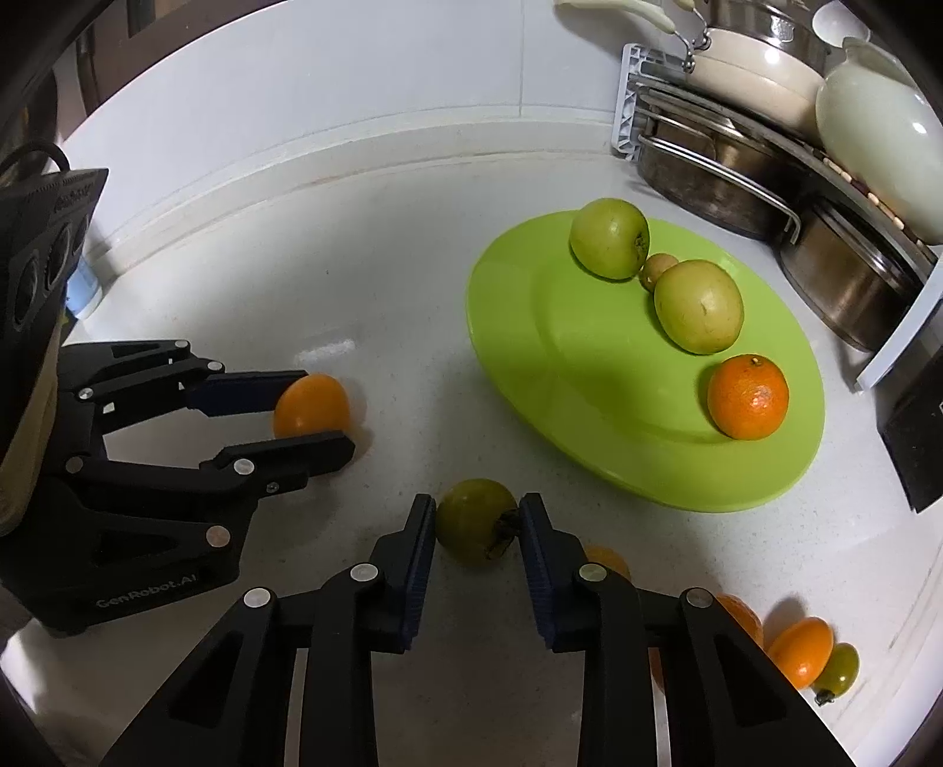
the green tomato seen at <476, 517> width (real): 0.026 m.
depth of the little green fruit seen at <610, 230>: 0.175 m.
